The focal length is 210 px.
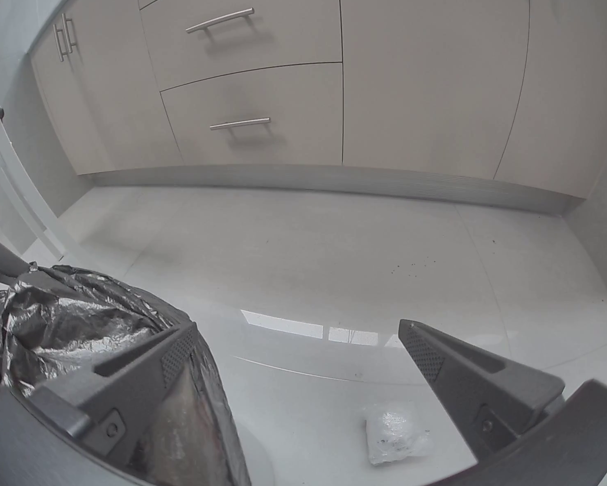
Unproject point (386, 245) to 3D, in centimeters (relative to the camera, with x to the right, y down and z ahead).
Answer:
(17.6, 0.8, 43.3)

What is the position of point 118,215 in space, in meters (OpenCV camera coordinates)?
(-0.657, -0.081, 0.589)

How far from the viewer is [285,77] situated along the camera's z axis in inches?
13.25

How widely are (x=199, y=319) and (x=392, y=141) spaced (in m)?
0.51

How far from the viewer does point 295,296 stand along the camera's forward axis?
1.208ft

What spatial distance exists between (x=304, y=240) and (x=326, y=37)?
403mm

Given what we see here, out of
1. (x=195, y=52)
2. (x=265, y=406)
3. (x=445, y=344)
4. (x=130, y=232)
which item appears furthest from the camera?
(x=130, y=232)

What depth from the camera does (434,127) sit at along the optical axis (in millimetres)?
351

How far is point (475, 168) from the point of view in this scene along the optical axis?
38.8 centimetres

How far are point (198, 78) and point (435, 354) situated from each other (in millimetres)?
569

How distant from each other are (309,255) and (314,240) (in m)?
0.04

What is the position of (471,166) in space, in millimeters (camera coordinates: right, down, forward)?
(385, -161, 388)

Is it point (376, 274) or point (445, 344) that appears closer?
point (445, 344)

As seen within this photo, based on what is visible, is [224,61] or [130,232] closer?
[224,61]

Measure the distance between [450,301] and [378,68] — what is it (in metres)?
0.44

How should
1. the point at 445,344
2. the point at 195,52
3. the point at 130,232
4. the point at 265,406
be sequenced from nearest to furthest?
the point at 445,344
the point at 265,406
the point at 195,52
the point at 130,232

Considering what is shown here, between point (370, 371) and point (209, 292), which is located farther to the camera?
point (209, 292)

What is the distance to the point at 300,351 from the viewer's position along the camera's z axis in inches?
11.93

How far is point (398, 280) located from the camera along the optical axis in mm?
373

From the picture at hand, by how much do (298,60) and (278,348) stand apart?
0.50m

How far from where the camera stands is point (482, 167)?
1.251ft

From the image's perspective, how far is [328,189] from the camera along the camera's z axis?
579 mm

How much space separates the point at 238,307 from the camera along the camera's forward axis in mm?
358
